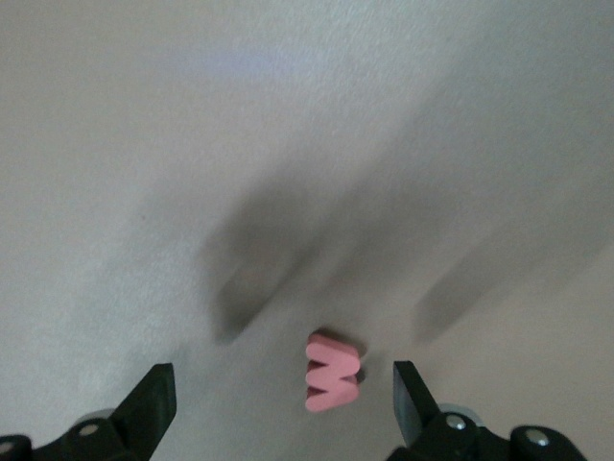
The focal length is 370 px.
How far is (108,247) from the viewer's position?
6.32 inches

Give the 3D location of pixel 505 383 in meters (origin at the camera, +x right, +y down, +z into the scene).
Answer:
(0.093, 0.072, 0.174)

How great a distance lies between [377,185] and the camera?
152 mm

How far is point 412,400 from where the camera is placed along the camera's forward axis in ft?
0.40

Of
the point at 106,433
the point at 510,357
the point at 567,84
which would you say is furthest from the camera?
the point at 510,357

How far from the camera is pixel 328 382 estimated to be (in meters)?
0.17

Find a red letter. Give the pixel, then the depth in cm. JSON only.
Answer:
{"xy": [332, 371], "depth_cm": 16.5}

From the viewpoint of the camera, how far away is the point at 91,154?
0.496 feet

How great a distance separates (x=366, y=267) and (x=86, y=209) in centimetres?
12.2

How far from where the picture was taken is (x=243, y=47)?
0.462 feet

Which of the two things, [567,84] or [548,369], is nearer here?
[567,84]

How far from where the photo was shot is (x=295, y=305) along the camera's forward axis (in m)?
0.17

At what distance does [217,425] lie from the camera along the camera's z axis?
18.2cm

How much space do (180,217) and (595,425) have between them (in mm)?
218

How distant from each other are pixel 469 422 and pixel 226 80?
0.465 feet

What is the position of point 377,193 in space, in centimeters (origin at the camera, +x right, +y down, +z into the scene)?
(2.8, -1.6, 15.3)

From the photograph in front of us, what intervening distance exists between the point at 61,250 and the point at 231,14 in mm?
122

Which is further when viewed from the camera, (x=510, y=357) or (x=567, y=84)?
(x=510, y=357)
